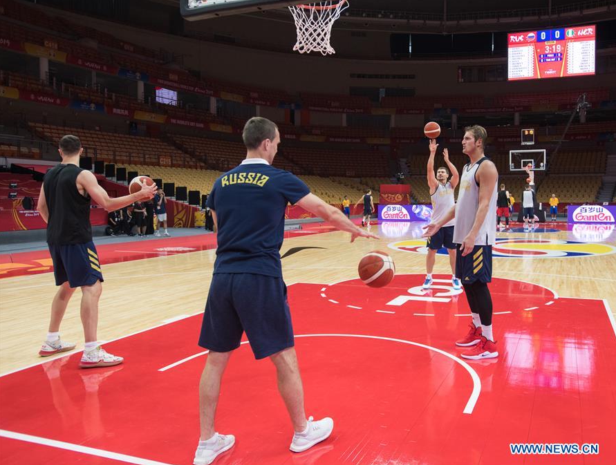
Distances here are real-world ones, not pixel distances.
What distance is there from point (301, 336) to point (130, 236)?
13.7m

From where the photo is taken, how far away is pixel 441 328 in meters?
5.53

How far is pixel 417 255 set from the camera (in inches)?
472

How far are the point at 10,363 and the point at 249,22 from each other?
37.2 meters

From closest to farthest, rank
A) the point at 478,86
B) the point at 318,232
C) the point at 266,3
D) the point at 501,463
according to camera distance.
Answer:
the point at 501,463
the point at 266,3
the point at 318,232
the point at 478,86

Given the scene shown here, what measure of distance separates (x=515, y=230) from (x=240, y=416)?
19012 mm

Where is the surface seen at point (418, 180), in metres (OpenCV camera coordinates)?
(8.64, -4.05, 39.16)

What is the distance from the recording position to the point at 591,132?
1490 inches

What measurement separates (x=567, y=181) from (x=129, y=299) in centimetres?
3630

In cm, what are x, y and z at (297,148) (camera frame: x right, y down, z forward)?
(-83, -673, 4003)

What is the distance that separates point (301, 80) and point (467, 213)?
38.0 metres

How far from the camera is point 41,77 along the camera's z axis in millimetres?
26031

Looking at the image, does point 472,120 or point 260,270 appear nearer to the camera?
point 260,270

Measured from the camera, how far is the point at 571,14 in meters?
33.4

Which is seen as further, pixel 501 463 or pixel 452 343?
pixel 452 343

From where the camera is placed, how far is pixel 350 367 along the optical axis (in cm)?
431

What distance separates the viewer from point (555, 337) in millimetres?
5102

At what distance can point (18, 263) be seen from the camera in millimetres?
10961

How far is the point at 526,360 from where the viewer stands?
4430 mm

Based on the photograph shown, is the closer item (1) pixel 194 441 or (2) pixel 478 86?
(1) pixel 194 441

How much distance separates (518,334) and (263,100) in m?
34.0

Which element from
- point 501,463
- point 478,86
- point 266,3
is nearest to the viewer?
point 501,463

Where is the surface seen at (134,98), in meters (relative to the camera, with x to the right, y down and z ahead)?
(-10.53, -8.14, 30.44)
